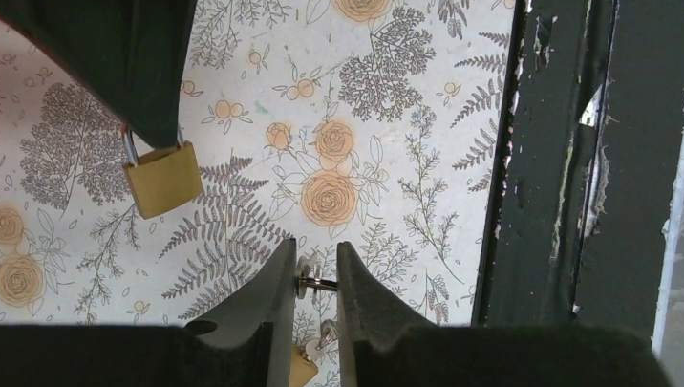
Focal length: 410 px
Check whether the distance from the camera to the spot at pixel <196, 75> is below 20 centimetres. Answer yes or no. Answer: No.
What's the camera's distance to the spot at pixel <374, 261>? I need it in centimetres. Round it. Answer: 30 centimetres.
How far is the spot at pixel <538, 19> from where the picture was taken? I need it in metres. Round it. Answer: 0.29 metres.
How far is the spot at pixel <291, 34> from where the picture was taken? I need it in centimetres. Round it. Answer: 29 centimetres.
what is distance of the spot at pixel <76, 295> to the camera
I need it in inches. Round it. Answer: 11 inches.
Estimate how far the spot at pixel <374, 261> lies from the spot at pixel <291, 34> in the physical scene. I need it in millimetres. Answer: 172 millimetres.
